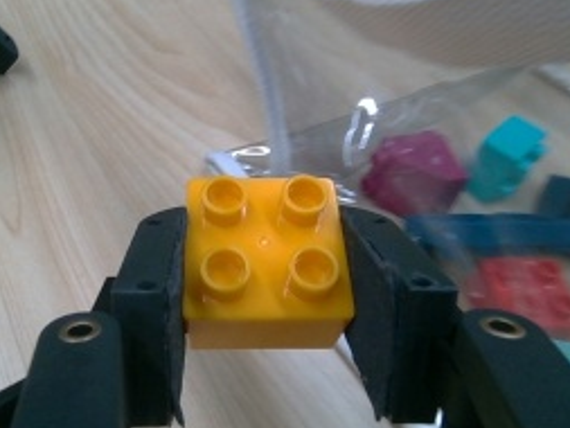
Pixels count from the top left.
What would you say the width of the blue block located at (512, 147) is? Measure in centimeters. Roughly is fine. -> 3 centimeters
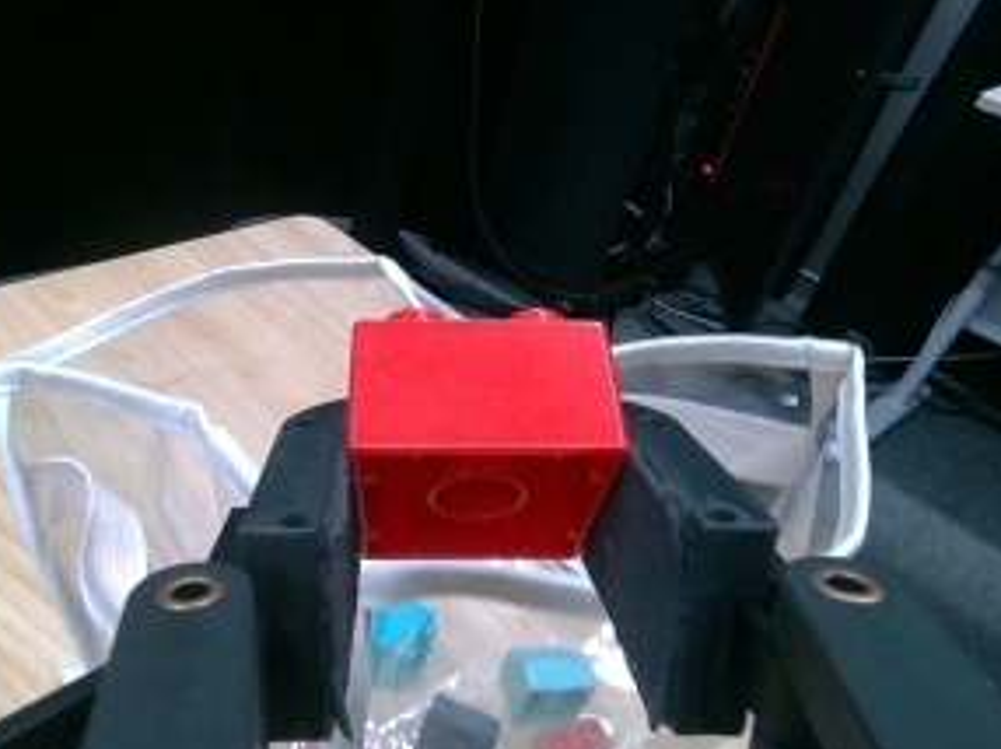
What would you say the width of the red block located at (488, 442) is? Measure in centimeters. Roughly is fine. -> 3 centimeters
